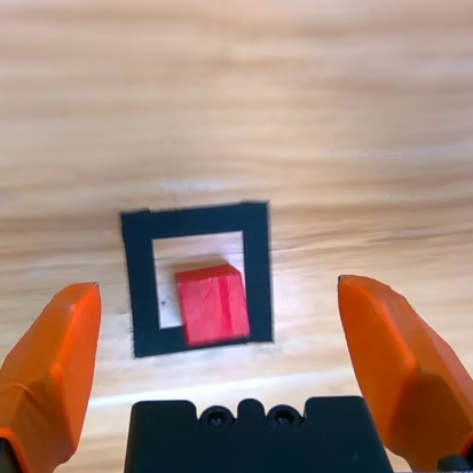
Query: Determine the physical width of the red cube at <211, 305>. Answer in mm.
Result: 42 millimetres.
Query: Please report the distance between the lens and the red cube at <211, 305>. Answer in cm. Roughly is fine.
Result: 28 centimetres.
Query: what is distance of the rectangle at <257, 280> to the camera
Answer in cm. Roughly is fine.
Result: 32 centimetres.
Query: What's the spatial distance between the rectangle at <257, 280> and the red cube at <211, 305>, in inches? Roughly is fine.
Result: 2 inches.
